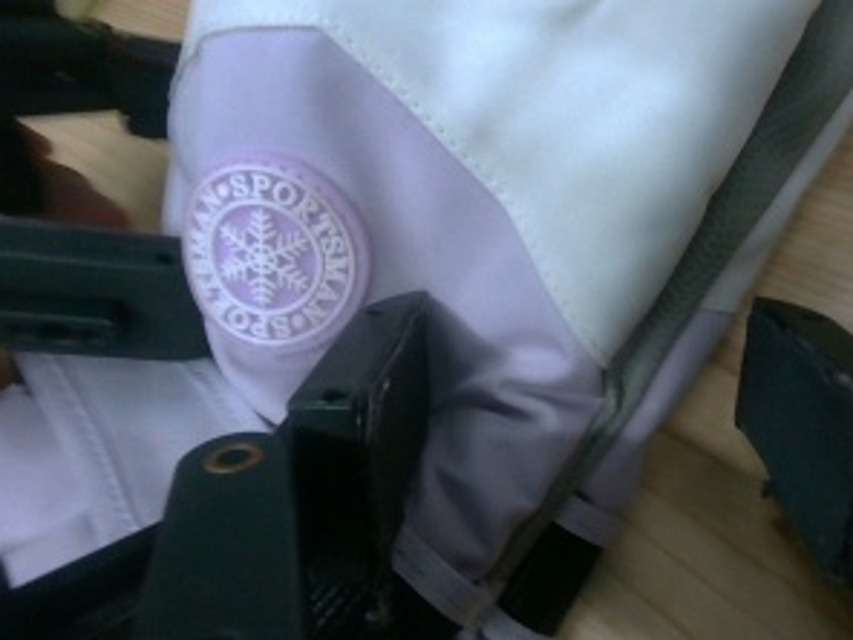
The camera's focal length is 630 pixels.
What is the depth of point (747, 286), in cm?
11.3
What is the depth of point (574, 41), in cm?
8.5
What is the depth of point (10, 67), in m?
0.132
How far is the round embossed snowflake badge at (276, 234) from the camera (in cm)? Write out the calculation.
Real size ≈ 2.7 cm
Edges: (276, 160), (276, 344)
Size in the image = 344 - 160 = 184 px
Depth = focal length × real size / size in the image = 630 × 2.7 / 184 = 9.2 cm
